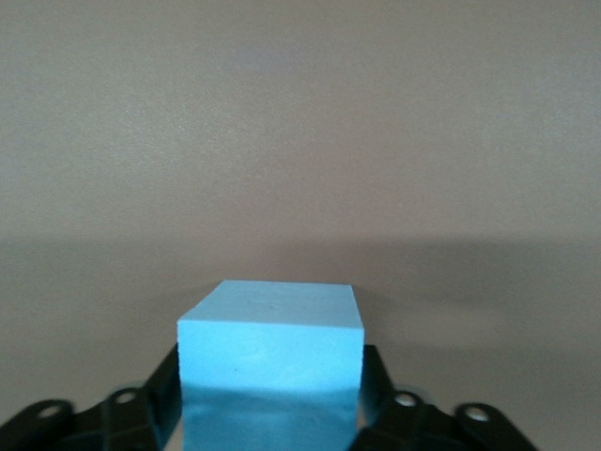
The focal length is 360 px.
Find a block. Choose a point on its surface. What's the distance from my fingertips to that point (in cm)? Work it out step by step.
Where the fingertips would meet: pixel (278, 359), depth ≈ 16.4 cm
Block: pixel (272, 349), depth ≈ 11.6 cm
Forward = object depth - fingertip depth = 11.6 - 16.4 = -4.8 cm
Right of the fingertips ≈ 0.1 cm
Down from the fingertips ≈ -2.1 cm
Distance = √(forward² + right² + down²) = √((-4.8)² + 0.1² + (-2.1)²) = 5.2 cm
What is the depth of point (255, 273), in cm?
17.8
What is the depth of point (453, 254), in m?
0.174
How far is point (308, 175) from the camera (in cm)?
17.3
